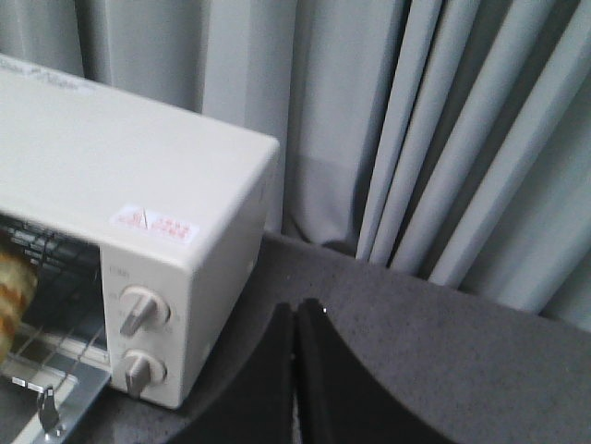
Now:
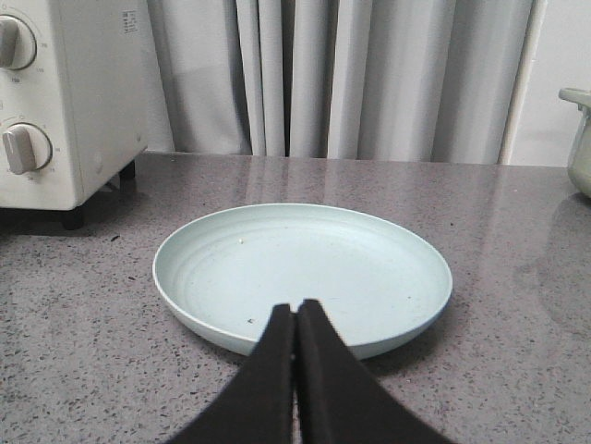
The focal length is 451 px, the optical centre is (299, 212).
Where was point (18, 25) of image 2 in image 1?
[156, 301]
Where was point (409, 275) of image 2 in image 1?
out of view
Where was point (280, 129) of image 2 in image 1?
[391, 240]
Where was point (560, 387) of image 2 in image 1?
out of view
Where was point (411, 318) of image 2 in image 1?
out of view
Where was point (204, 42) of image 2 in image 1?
[339, 141]
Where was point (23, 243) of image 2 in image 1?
[129, 419]
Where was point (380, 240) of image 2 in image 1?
out of view
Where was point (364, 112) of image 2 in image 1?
[488, 244]
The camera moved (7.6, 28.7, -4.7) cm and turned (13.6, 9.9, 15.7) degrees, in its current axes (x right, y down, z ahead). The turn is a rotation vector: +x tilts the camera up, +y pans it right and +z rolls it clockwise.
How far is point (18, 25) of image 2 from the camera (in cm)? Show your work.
Match in image 1: (156, 301)
Lens distortion: small
With the camera's turn undone = (156, 301) rotated by (-13.6, -9.9, -15.7) degrees = (98, 485)
Parallax in y = 485 - 25 = 460 px
Pixels from centre = 485 - 212 = 273 px
Depth = (focal length * move down - pixels from centre * move ahead) / parallax = (451 * 28.7 - 273 * (-4.7)) / 460 = (12943.7 - (-1283.1)) / 460 = 14226.8 / 460 = 30.9 cm
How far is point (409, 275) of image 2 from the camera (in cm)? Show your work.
Match in image 1: out of view, so can't triangulate
Estimated depth ≈ 33.5 cm
